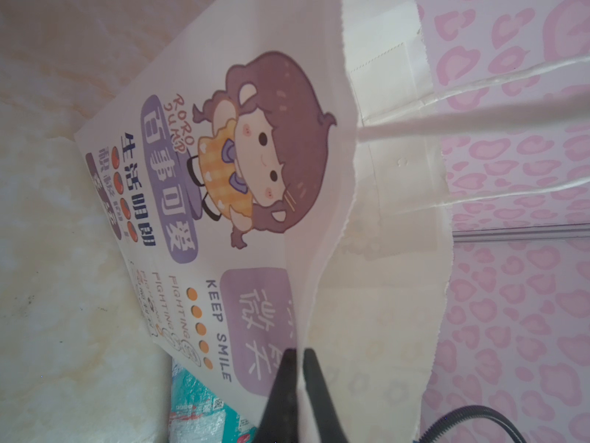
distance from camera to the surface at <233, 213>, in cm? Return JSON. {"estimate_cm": 11.7}
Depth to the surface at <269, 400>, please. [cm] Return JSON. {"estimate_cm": 6.8}
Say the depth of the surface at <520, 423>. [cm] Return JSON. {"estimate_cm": 64.7}
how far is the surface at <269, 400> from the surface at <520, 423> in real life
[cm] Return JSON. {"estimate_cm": 95.1}
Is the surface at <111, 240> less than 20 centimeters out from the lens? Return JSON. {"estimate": false}
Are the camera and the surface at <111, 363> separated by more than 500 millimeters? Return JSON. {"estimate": false}
